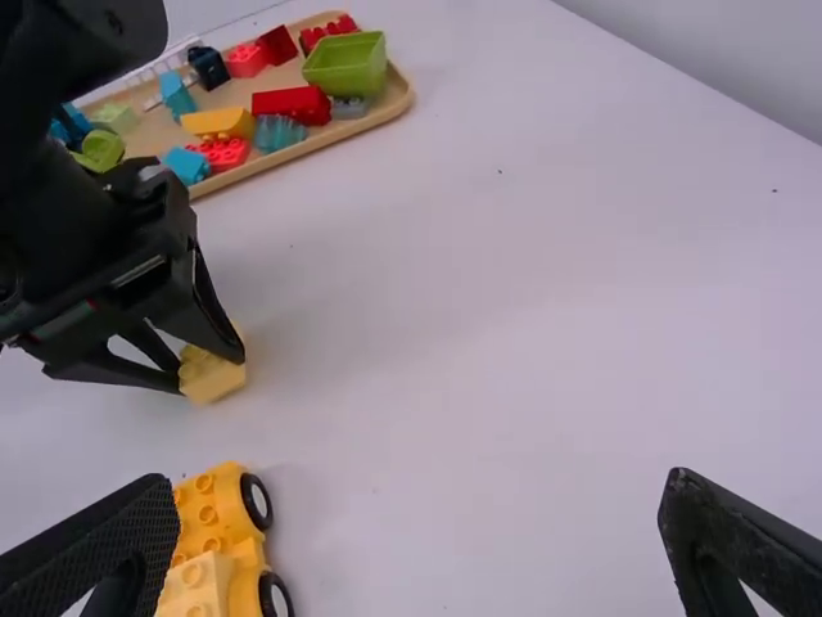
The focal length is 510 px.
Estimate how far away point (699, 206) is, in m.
0.315
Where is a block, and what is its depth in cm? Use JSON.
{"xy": [193, 167], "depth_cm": 41.8}
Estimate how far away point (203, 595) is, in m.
0.190
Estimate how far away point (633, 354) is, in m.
0.261
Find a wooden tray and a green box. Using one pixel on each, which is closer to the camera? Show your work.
Wooden tray: at (158, 134), depth ~ 51.9 cm
Green box: at (347, 64), depth ~ 46.2 cm
Comparison: 46.2 < 51.9
Closer to the camera: green box
